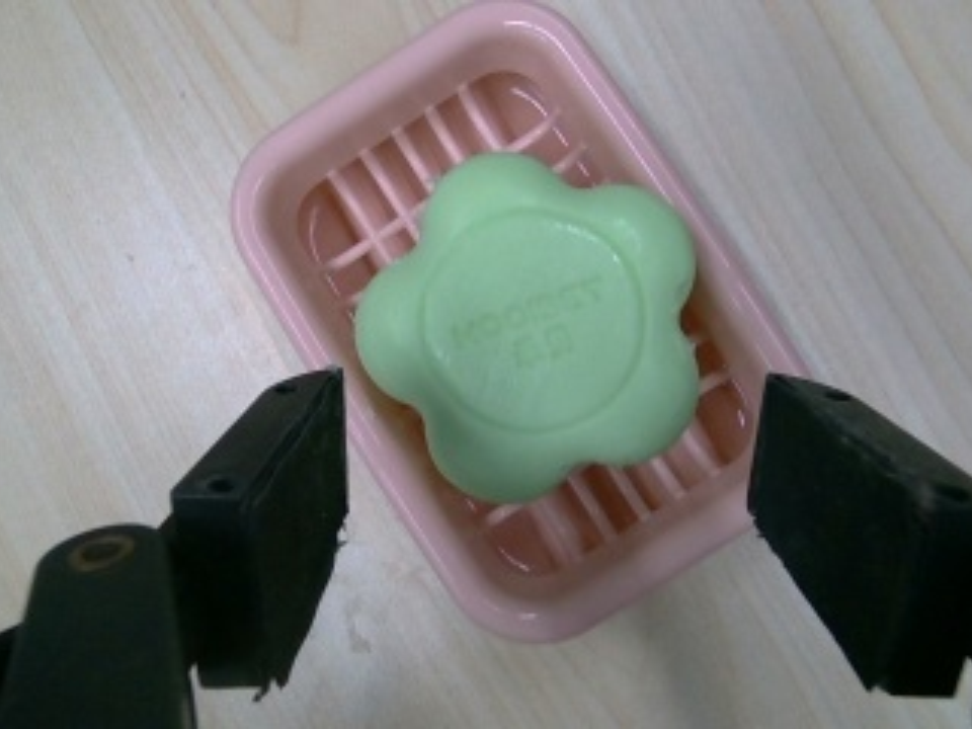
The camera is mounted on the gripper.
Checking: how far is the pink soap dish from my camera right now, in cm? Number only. 14.4
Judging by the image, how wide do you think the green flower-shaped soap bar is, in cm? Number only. 5.7
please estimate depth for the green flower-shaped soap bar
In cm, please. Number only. 11.1
